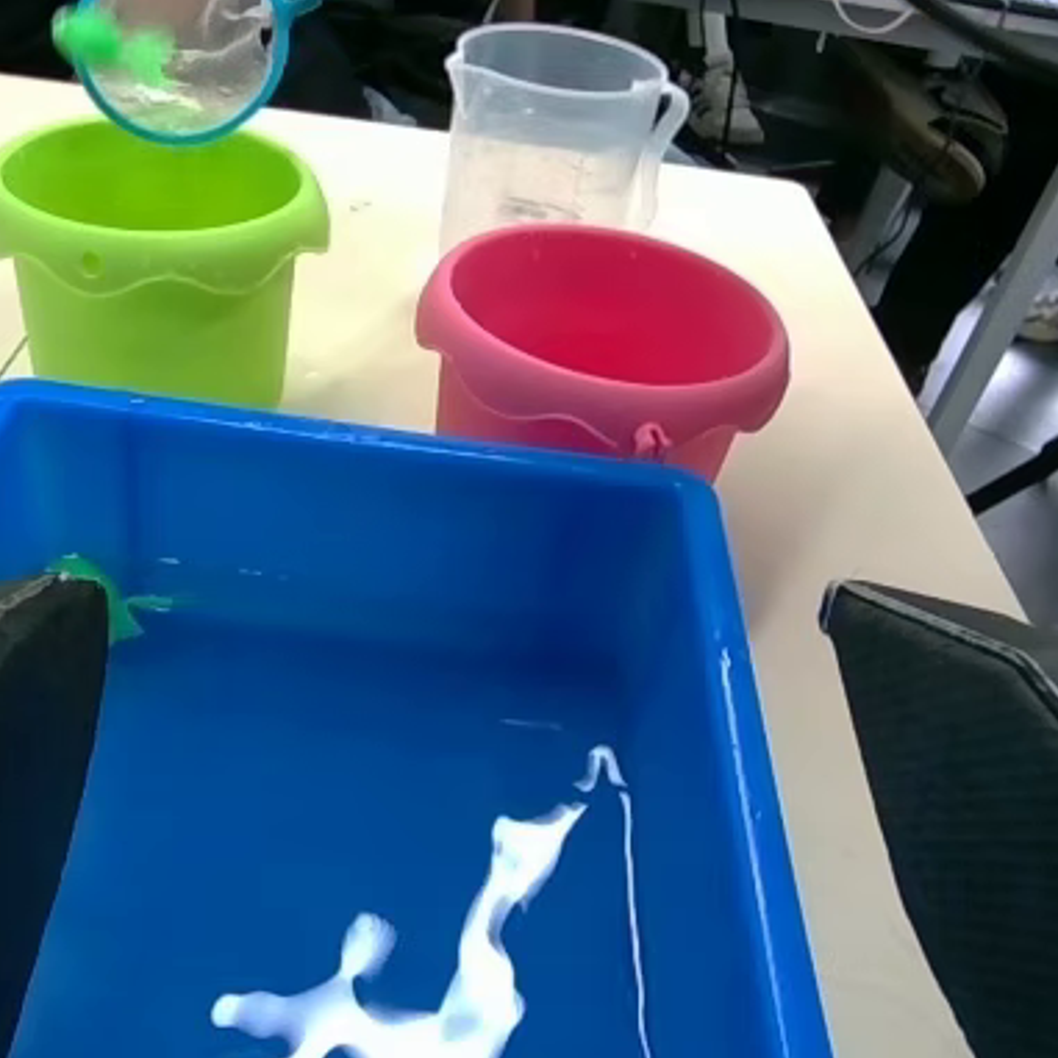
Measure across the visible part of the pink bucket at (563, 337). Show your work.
Actual span: about 10.6 cm
Opposite edges: (417, 312), (786, 376)
Apparent span = sqrt((786 - 417)^2 + (376 - 312)^2) = 375 px
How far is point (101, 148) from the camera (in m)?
0.386
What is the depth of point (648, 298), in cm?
37.9
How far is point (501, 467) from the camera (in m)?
0.284
